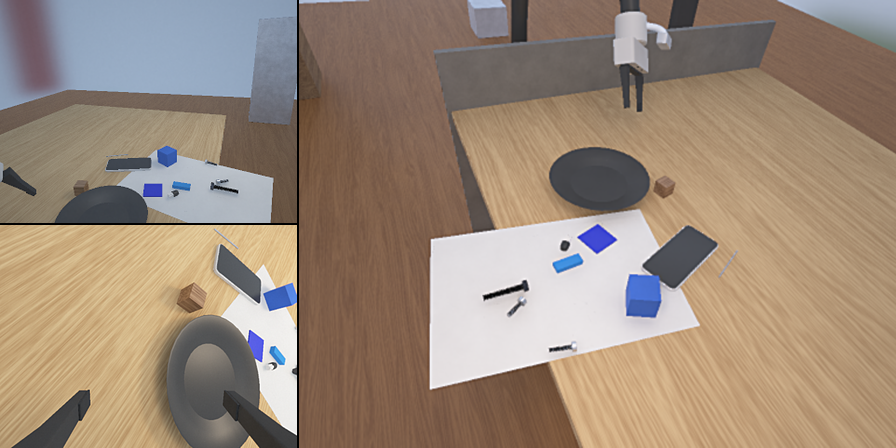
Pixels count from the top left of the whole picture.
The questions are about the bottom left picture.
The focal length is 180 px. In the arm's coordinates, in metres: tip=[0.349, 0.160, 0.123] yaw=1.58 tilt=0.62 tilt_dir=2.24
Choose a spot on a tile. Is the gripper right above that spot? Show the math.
Tile: at (256, 345)
Spot straight below the gripper: (113, 387)
Gap right in the picture ≈ 0.325 m
Gap up in the picture ≈ 0.078 m
Picture right, in the arm's axes = (cos(yaw), sin(yaw)) = (cos(1.58), sin(1.58)) = (-0.009, 1.000)
Picture up, in the arm's axes = (-sin(yaw), cos(yaw)) = (-1.000, -0.009)
Move = gap right * picture right + gap up * picture up = 0.325 * (-0.009, 1.000) + 0.078 * (-1.000, -0.009) = (-0.081, 0.324) m
New position = tip + move = (0.349, 0.160) + (-0.081, 0.324) = (0.268, 0.484) m
Distance to move = sqrt((-0.081)^2 + 0.324^2) = 0.334 m
Lined up (within 0.02 m)? 0.334 >= 0.02, so no
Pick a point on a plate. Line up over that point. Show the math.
Plate: at (205, 378)
Spot straight below the gripper: (113, 387)
Gap right in the picture ≈ 0.158 m
Gap up in the picture ≈ 0.009 m
Picture right, in the arm's axes = (cos(yaw), sin(yaw)) = (cos(1.58), sin(1.58)) = (-0.009, 1.000)
Picture up, in the arm's axes = (-sin(yaw), cos(yaw)) = (-1.000, -0.009)
Move = gap right * picture right + gap up * picture up = 0.158 * (-0.009, 1.000) + 0.009 * (-1.000, -0.009) = (-0.010, 0.158) m
New position = tip + move = (0.349, 0.160) + (-0.010, 0.158) = (0.339, 0.318) m
Distance to move = sqrt((-0.010)^2 + 0.158^2) = 0.158 m
Lined up to begin with (within 0.02 m)? 0.158 >= 0.02, so no
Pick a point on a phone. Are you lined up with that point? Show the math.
Phone: at (237, 274)
Spot straight below the gripper: (113, 387)
Gap right in the picture ≈ 0.272 m
Gap up in the picture ≈ 0.231 m
Picture right, in the arm's axes = (cos(yaw), sin(yaw)) = (cos(1.58), sin(1.58)) = (-0.009, 1.000)
Picture up, in the arm's axes = (-sin(yaw), cos(yaw)) = (-1.000, -0.009)
Move = gap right * picture right + gap up * picture up = 0.272 * (-0.009, 1.000) + 0.231 * (-1.000, -0.009) = (-0.233, 0.270) m
New position = tip + move = (0.349, 0.160) + (-0.233, 0.270) = (0.116, 0.430) m
Distance to move = sqrt((-0.233)^2 + 0.270^2) = 0.357 m
Lined up (within 0.02 m)? 0.357 >= 0.02, so no
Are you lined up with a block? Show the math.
Block: at (192, 298)
Spot straight below the gripper: (113, 387)
Gap right in the picture ≈ 0.110 m
Gap up in the picture ≈ 0.131 m
Picture right, in the arm's axes = (cos(yaw), sin(yaw)) = (cos(1.58), sin(1.58)) = (-0.009, 1.000)
Picture up, in the arm's axes = (-sin(yaw), cos(yaw)) = (-1.000, -0.009)
Move = gap right * picture right + gap up * picture up = 0.110 * (-0.009, 1.000) + 0.131 * (-1.000, -0.009) = (-0.132, 0.109) m
New position = tip + move = (0.349, 0.160) + (-0.132, 0.109) = (0.217, 0.269) m
Distance to move = sqrt((-0.132)^2 + 0.109^2) = 0.171 m
Lined up (within 0.02 m)? 0.171 >= 0.02, so no
